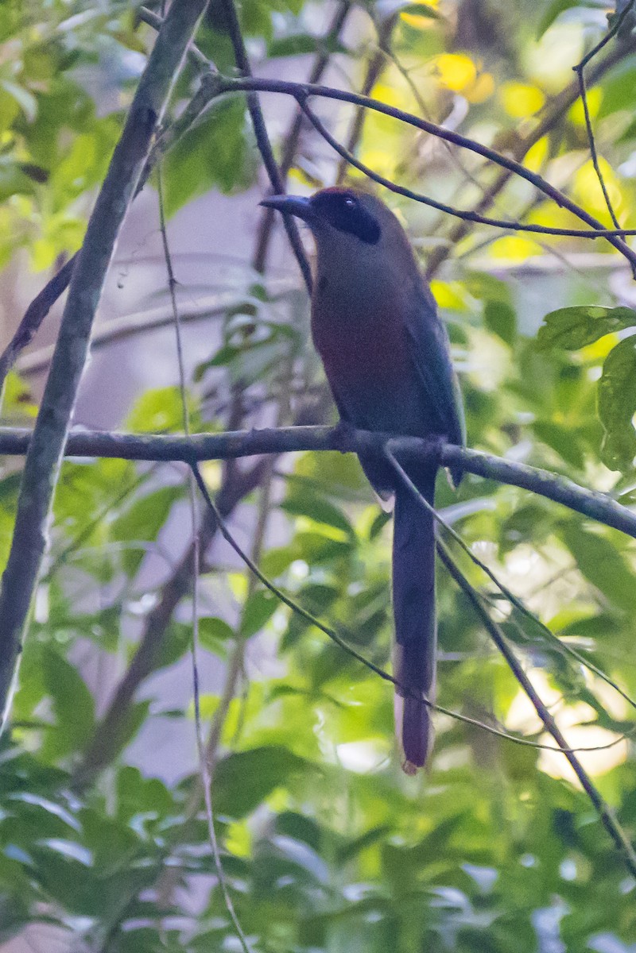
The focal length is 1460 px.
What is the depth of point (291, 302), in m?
1.05
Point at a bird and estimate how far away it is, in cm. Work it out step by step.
Pixel: (385, 396)
Endpoints: (357, 191), (424, 763)
Apparent span = sqrt((424 - 357)**2 + (763 - 191)**2) = 576 px
Real span ~ 38.0 cm
Distance from the camera = focal length * real span / apparent span = 1460 * 38.0 / 576 = 96.3 cm
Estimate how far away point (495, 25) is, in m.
1.27
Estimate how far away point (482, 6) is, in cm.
126.3
